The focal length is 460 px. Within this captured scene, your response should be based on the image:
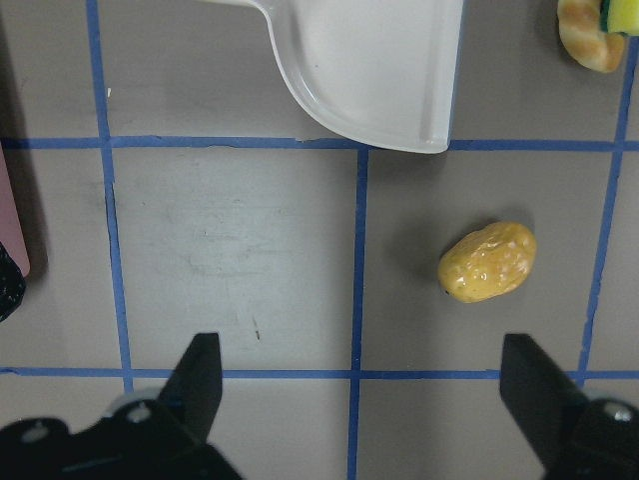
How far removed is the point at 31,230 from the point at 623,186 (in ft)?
1.889

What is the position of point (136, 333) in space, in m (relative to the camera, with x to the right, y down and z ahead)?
(-0.188, 0.095, 0.464)

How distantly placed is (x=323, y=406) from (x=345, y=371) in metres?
0.044

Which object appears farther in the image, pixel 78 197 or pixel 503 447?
pixel 503 447

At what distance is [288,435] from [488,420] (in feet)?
0.682

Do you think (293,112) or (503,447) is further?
(503,447)

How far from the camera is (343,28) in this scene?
0.397m

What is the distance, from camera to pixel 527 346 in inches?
5.04

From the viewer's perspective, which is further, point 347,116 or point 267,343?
point 267,343

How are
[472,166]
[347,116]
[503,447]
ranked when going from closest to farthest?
[347,116], [472,166], [503,447]

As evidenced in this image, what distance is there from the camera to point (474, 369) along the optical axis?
0.470 metres

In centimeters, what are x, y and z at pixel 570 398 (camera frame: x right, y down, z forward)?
(5.5, 3.6, 10.3)

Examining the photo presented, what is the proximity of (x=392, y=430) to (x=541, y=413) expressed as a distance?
15.58 inches

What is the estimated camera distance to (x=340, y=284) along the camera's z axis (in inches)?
17.98

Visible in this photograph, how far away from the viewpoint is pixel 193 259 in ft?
1.498

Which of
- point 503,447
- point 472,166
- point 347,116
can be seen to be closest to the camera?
point 347,116

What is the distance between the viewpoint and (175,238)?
1.493 ft

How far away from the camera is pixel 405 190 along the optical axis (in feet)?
1.457

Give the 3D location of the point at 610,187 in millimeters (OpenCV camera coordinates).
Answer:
(277, -50, 445)

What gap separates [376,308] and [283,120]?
20.4 centimetres

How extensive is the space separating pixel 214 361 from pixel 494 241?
1.131 feet

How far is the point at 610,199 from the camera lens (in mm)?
447

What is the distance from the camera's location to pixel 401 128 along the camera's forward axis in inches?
16.31
